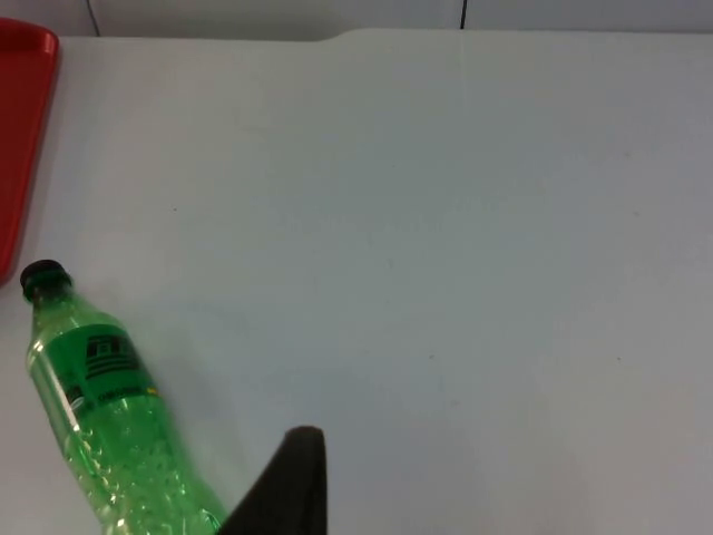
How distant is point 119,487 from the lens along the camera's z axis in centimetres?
36.2

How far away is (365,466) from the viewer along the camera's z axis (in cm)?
41.3

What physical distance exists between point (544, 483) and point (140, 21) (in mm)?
633

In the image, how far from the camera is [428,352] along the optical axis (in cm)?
46.6

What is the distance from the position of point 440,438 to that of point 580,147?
1.052 ft

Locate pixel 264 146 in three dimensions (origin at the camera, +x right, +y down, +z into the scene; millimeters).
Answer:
(-82, -127, 613)

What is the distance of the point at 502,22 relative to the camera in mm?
738

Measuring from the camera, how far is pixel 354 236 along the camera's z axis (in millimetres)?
538

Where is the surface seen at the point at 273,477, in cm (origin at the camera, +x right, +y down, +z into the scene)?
(-1.1, 2.6, 9.4)

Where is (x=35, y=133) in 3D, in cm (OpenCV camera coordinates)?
(-28.5, -13.7, 61.0)

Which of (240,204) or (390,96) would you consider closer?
(240,204)

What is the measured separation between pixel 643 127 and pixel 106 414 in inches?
20.40

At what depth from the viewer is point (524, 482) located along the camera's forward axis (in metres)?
0.406

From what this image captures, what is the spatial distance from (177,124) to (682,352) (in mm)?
465

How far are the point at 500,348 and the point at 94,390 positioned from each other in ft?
0.857

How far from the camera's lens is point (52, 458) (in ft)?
1.372

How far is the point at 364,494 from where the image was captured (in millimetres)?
402

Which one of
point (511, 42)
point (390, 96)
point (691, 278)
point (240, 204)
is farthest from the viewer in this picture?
point (511, 42)

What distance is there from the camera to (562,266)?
0.516m

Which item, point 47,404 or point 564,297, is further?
point 564,297

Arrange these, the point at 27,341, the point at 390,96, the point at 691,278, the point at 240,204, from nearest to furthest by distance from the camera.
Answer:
the point at 27,341, the point at 691,278, the point at 240,204, the point at 390,96

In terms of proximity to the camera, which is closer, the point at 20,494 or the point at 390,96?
the point at 20,494

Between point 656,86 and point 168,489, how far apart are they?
1.903ft
